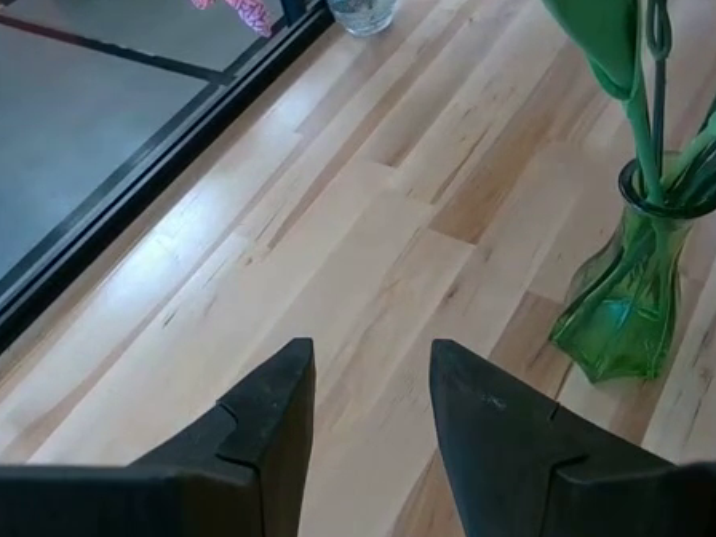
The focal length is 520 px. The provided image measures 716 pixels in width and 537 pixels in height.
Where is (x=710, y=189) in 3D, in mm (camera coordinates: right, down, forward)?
(129, -29, 196)

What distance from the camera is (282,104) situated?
505mm

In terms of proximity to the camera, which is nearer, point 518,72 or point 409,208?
point 409,208

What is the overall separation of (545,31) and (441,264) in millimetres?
281

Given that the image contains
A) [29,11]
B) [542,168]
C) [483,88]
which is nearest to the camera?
[542,168]

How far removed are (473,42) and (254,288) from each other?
0.323 m

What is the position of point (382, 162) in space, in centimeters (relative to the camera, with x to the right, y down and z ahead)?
(2.0, -8.8, 43.2)

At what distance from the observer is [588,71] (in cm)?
45.0

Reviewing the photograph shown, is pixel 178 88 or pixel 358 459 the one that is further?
pixel 178 88

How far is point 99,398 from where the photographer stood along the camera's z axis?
34.8 cm

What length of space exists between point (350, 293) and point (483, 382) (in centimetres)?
27.9

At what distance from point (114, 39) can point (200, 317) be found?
281.8 centimetres

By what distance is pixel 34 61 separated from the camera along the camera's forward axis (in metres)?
2.644

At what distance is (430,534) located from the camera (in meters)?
0.265

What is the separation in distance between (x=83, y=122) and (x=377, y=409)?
7.770 feet

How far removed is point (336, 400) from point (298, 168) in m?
0.214

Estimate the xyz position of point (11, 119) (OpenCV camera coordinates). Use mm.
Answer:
(-1623, -701, 2339)

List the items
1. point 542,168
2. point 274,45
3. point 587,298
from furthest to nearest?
1. point 274,45
2. point 542,168
3. point 587,298

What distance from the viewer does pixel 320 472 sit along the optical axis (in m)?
0.294

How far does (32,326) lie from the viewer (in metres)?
0.398

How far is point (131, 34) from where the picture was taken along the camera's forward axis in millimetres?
2633

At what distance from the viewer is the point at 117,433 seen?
0.330m

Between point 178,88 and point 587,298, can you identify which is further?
point 178,88
